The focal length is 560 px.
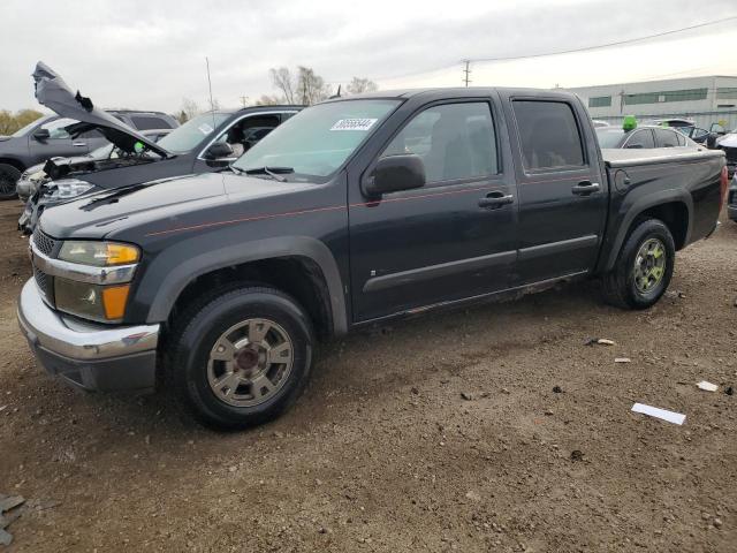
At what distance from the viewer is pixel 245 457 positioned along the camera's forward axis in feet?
9.46

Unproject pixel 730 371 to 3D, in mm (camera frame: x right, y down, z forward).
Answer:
(2399, 629, 3738)

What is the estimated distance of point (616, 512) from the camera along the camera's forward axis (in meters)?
2.43

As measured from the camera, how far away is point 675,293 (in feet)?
17.9

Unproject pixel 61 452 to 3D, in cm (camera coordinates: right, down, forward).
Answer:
(-163, 93, 299)

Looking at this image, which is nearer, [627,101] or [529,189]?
[529,189]

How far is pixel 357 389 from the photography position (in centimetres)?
360

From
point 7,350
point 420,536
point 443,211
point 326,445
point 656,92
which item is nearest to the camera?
point 420,536

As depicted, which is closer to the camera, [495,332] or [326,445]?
[326,445]

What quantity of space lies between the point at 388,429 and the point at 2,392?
254cm

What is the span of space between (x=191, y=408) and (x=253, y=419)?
347 millimetres

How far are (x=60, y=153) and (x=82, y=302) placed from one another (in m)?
10.9

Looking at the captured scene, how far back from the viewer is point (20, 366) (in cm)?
401

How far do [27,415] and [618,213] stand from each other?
4396 mm

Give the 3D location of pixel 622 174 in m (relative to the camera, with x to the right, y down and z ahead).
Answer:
(2.03, -0.81, 4.50)

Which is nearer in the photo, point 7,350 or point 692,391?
point 692,391

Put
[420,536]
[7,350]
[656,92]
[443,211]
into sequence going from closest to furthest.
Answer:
1. [420,536]
2. [443,211]
3. [7,350]
4. [656,92]

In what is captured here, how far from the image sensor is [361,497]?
2.57 metres

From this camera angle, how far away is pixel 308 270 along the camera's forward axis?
3150 mm

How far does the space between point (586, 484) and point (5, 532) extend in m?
2.56

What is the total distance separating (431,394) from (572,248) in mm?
1687

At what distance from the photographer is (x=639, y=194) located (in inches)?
181

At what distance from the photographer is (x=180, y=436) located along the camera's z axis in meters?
3.10
